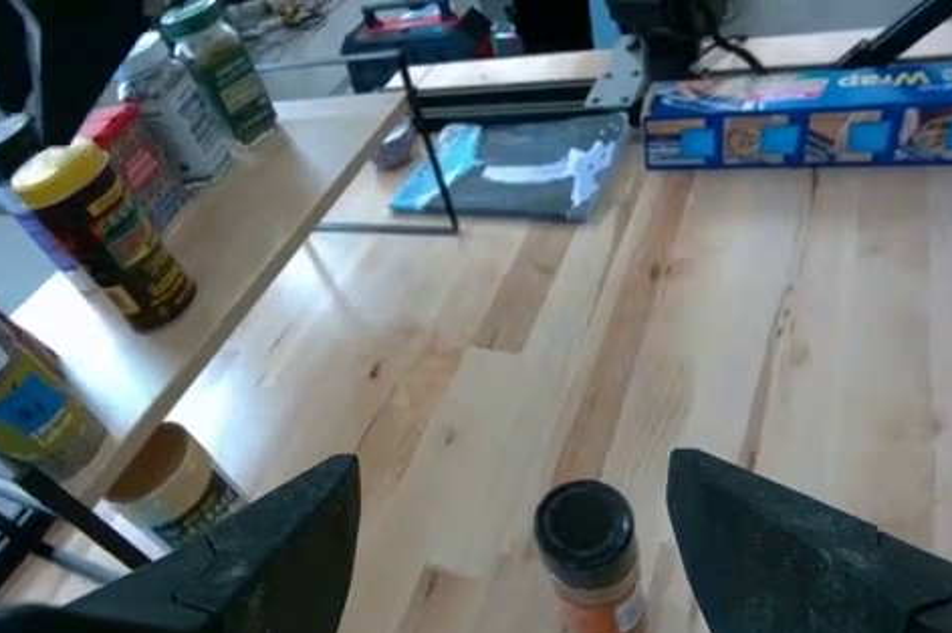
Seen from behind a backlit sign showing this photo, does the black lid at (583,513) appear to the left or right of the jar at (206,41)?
left
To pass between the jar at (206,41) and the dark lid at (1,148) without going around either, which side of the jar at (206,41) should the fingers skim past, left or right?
left
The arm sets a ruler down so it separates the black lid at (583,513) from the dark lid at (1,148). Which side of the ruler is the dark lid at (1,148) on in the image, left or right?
left
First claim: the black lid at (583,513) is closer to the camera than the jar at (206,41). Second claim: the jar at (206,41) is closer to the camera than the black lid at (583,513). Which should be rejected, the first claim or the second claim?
the second claim
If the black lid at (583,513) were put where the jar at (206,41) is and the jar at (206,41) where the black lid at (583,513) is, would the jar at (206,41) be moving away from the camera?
no
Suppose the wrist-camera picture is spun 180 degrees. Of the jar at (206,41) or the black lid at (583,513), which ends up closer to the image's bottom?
the jar
